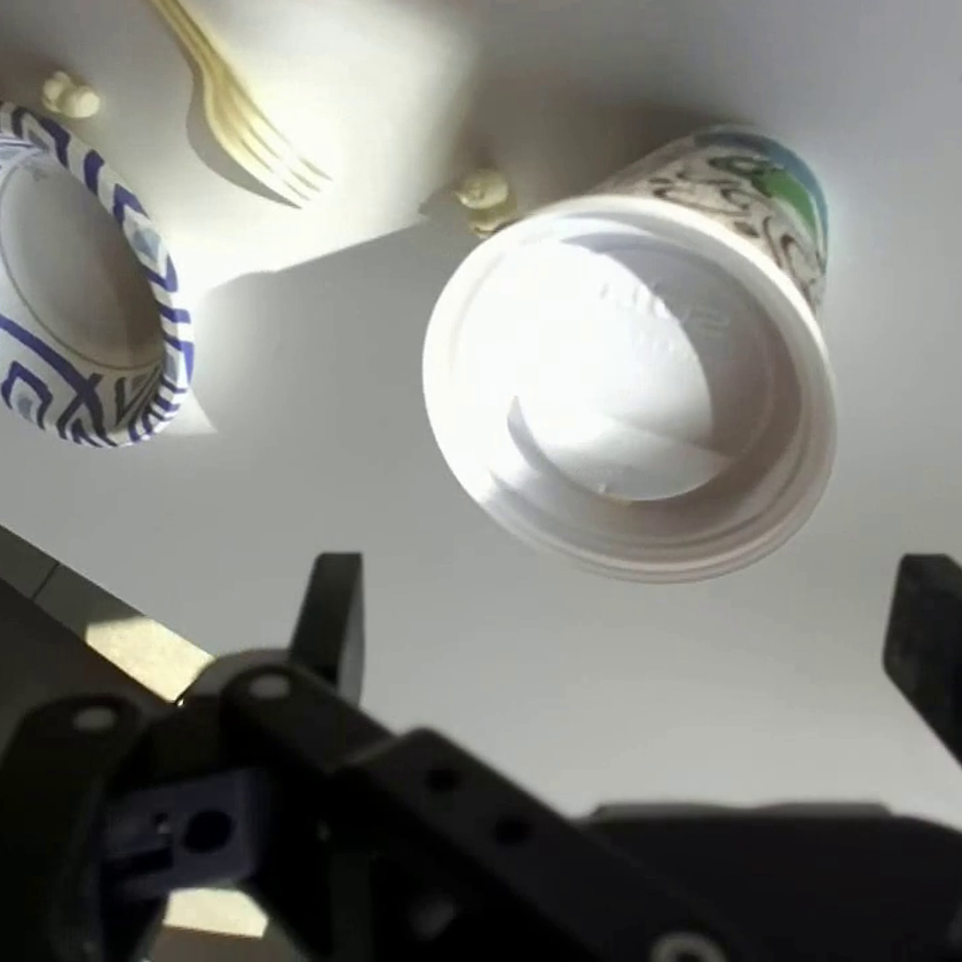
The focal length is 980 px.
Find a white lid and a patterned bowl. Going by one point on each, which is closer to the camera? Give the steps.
White lid: pixel (629, 392), depth ≈ 22.6 cm
Patterned bowl: pixel (48, 285), depth ≈ 45.3 cm
Comparison: 22.6 < 45.3
Answer: white lid
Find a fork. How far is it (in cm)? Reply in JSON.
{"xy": [255, 144], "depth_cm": 35.2}
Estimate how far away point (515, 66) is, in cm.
30.8
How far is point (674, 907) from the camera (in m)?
0.073
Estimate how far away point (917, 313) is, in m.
0.295
